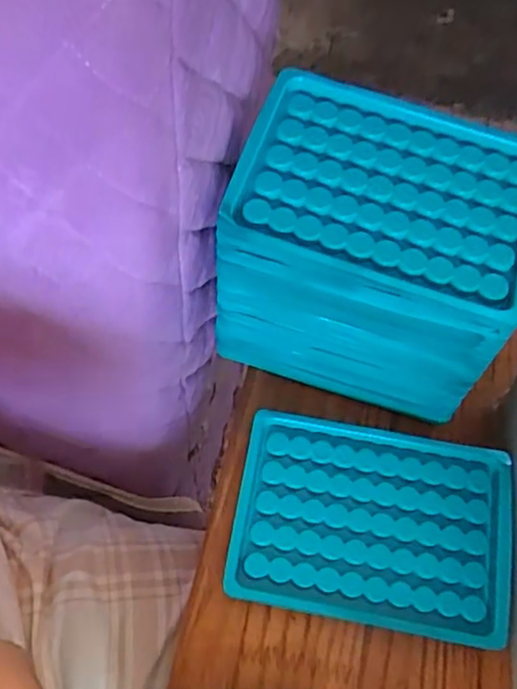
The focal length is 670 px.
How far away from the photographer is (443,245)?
283 mm

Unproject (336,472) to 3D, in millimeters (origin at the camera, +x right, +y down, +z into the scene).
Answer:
(39, 65, 337)

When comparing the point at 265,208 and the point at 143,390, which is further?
the point at 143,390

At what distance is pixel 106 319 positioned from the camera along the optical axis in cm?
30.5

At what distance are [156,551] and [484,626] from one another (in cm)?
17.4

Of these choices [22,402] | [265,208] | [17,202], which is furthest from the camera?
[22,402]

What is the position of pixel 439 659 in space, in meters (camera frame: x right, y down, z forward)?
(0.084, 0.146, 0.304)

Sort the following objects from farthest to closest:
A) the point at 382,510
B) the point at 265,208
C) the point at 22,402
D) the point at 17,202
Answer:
the point at 22,402 > the point at 382,510 > the point at 265,208 > the point at 17,202

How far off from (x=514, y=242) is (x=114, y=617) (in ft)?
0.856

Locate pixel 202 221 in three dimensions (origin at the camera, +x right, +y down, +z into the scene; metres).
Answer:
(-0.026, -0.056, 0.309)

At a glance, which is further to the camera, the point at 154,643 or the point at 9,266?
the point at 154,643

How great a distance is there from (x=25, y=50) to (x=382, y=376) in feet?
0.697

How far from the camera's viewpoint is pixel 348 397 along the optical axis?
0.365 m

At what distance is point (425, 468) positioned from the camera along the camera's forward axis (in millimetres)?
339

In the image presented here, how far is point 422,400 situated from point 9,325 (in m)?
0.207

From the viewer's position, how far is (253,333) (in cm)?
34.2

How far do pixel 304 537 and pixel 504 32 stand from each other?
123.2cm

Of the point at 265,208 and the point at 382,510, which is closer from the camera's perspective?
the point at 265,208

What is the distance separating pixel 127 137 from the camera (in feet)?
0.764

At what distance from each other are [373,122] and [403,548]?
200 mm

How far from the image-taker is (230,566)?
1.022 feet

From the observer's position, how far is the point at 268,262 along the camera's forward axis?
11.45 inches

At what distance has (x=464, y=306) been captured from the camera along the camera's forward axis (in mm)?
272
